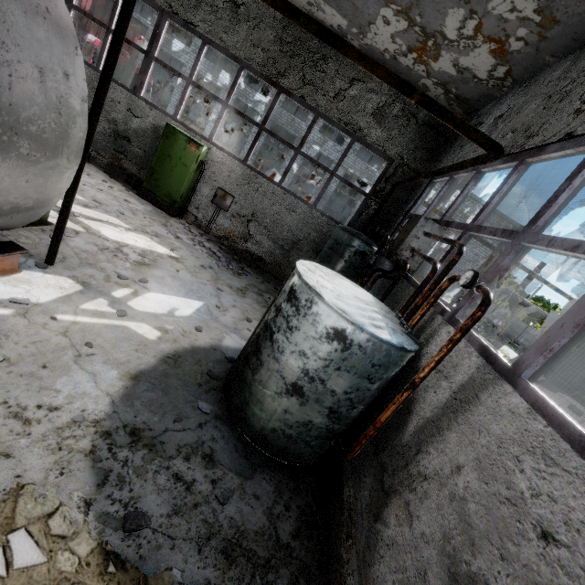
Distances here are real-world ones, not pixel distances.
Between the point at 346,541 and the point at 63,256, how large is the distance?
5815 mm

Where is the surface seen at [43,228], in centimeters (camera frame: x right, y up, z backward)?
(-453, 115, -532)

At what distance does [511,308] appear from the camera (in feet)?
179

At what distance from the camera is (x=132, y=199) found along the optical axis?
357 inches

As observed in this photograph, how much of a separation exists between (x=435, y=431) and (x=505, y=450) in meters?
0.73

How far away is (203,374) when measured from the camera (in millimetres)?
4402

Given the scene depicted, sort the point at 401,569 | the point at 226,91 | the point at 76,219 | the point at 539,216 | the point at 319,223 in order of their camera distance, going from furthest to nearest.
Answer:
1. the point at 226,91
2. the point at 319,223
3. the point at 76,219
4. the point at 539,216
5. the point at 401,569

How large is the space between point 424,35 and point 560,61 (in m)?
2.70

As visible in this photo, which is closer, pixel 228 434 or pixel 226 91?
pixel 228 434

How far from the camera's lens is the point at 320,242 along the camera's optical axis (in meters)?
9.84

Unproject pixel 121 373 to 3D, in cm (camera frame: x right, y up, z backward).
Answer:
(-214, -101, -365)

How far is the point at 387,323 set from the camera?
152 inches

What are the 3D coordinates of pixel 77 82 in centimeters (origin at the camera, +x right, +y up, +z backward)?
(-236, 230, -320)

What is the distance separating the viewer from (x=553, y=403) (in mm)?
2064

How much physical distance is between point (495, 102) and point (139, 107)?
32.7 ft

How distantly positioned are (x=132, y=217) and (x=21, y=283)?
441cm

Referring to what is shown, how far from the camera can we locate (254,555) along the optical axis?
2.77 m

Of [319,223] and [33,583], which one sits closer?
[33,583]

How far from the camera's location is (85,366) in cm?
348

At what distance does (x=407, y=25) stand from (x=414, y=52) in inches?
32.3

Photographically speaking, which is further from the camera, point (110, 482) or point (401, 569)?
point (110, 482)

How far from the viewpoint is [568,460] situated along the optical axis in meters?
1.72

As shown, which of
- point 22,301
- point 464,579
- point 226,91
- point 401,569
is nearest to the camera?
point 464,579
